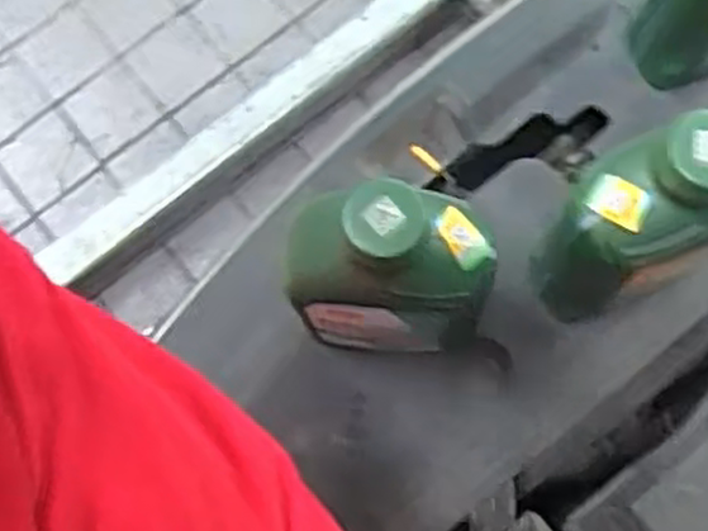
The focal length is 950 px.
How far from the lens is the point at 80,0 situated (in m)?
1.919

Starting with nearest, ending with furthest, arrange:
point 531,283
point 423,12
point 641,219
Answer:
point 641,219 < point 531,283 < point 423,12

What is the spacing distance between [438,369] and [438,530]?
10.4 centimetres

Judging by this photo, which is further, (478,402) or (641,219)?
(478,402)

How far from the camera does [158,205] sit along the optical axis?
1.755 meters

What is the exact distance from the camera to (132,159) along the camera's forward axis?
180.0 centimetres

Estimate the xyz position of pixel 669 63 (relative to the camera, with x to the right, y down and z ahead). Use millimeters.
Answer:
(217, -138, 645)

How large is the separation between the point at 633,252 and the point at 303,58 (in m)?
1.383

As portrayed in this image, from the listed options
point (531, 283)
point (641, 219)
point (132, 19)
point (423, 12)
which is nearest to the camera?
point (641, 219)

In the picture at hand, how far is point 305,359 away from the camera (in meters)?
0.644

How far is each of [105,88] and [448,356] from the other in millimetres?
1384

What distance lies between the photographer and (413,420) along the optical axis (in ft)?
2.057

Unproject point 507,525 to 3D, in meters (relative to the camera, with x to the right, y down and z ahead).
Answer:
(0.108, 0.182, 0.663)

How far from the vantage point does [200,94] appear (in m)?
1.822

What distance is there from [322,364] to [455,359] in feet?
0.294

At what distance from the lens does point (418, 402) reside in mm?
630

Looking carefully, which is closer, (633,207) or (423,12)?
(633,207)

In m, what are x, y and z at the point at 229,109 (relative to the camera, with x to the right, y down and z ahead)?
(-0.230, -0.289, 1.768)

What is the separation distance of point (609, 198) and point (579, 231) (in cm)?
2.4

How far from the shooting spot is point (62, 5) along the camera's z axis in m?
1.927

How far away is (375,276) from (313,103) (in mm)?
1274

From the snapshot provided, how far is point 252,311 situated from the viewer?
2.150ft

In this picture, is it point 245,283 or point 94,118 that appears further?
point 94,118
